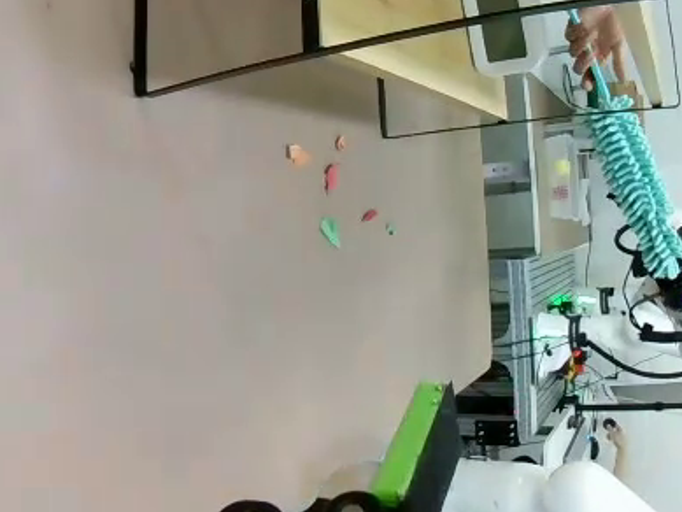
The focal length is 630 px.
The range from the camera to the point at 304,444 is 708 mm.
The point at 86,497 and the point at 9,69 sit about 296 mm from each other.
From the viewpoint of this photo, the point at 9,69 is 364 mm away.
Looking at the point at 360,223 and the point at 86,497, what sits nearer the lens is the point at 86,497.
